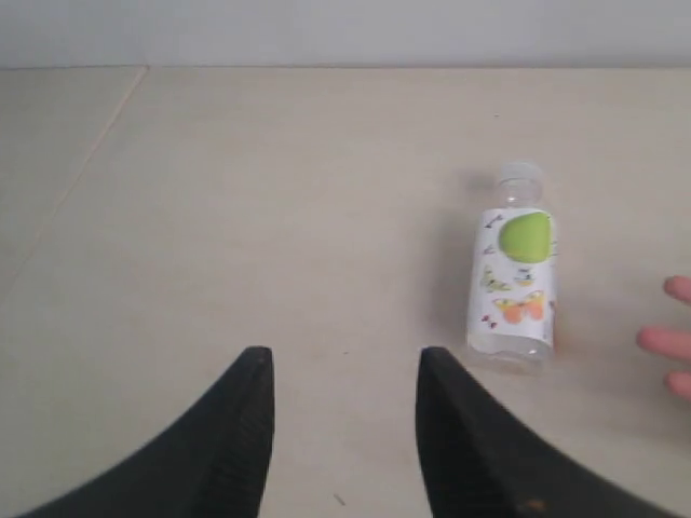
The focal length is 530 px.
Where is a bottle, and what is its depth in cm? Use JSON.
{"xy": [517, 271], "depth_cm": 41.2}
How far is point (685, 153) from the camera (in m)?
0.467
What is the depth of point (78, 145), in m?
0.902
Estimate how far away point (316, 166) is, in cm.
64.9
